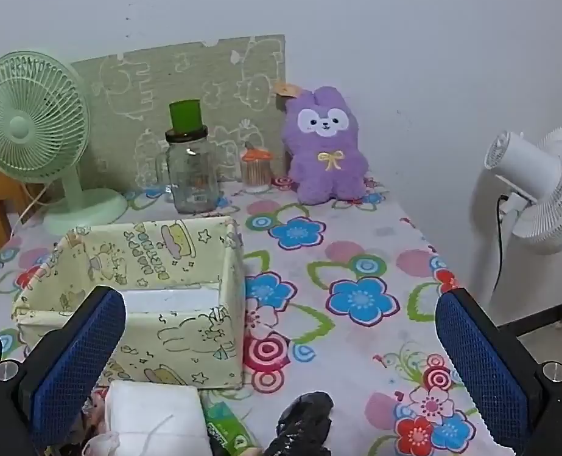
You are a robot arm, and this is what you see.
> Check the photo: how much farther is the spot at pixel (396, 369) than the crumpled black bag at (295, 447)? Measure in cm. Answer in JSON.
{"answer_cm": 9.8}
> How far from the camera would you say the green tissue pack at (231, 432) is? Measure in cm. Answer in JSON.
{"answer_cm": 24.5}
> What's the range from the camera to the spot at pixel (250, 242)? Measure in cm. Answer in JSON.
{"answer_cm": 53.1}
> In this photo, does the spot at pixel (455, 251) lie less than 70 centimeters from the point the shot was taken from? Answer in JSON.
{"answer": false}
